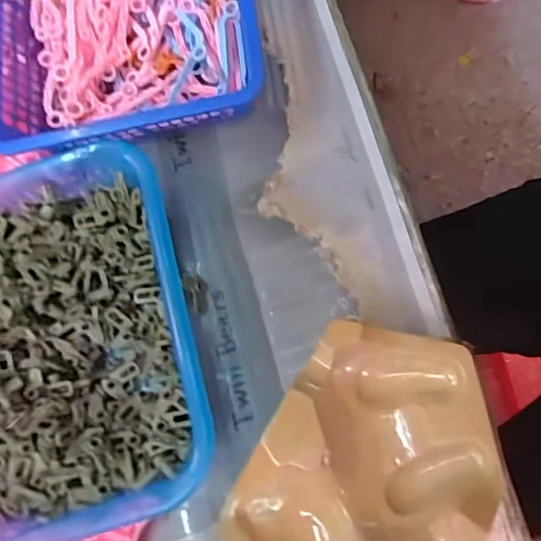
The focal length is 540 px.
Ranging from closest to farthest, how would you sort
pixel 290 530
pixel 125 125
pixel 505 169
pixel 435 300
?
pixel 290 530, pixel 435 300, pixel 125 125, pixel 505 169

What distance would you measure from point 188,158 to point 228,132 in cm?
3.9

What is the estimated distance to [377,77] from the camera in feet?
4.019

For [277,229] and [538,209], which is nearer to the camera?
[277,229]

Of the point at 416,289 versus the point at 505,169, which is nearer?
the point at 416,289

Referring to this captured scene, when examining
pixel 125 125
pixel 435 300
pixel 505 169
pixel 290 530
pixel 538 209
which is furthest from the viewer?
pixel 505 169

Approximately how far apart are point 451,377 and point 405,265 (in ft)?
0.306

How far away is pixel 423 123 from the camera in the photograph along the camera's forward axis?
3.828ft

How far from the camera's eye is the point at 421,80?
118.6 cm

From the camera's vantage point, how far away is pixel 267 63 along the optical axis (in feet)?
1.535

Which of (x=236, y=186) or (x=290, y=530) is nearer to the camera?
(x=290, y=530)

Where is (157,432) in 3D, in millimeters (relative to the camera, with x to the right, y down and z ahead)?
(-70, 108, 374)

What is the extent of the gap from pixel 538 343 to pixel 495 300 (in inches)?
2.50

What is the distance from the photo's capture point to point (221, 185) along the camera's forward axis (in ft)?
1.458

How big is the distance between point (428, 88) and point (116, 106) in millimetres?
899

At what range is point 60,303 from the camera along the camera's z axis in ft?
1.386

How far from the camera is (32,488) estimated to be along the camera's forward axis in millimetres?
372

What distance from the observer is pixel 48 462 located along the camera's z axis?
37.7cm

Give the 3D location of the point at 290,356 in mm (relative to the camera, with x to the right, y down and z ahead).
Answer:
(18, 63, 399)

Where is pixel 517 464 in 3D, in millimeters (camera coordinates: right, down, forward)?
(227, 178, 453)

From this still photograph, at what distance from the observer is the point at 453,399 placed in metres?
0.330

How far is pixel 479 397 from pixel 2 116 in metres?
0.408

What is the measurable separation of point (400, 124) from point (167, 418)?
977 mm
